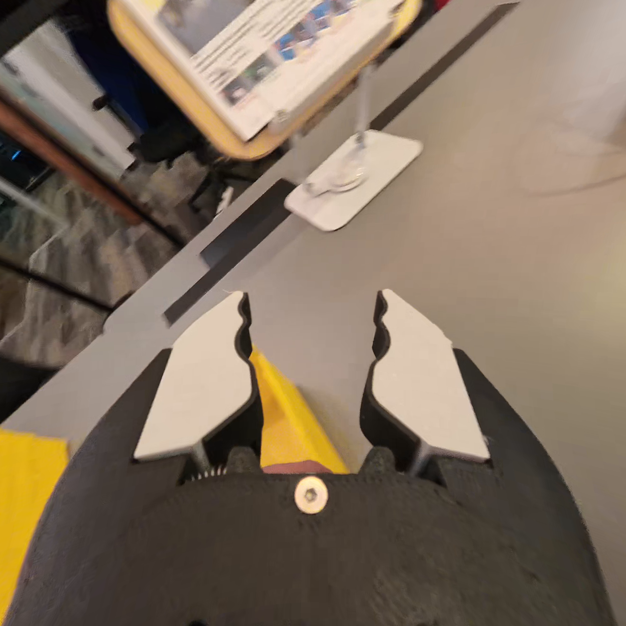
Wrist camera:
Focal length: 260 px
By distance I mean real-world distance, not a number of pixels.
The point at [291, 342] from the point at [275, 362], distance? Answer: roughly 36 mm
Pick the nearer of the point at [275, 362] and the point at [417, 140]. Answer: the point at [275, 362]
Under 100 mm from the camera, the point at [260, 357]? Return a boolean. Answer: false
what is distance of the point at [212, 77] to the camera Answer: roughly 316 mm
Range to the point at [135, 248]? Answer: roughly 2224 mm
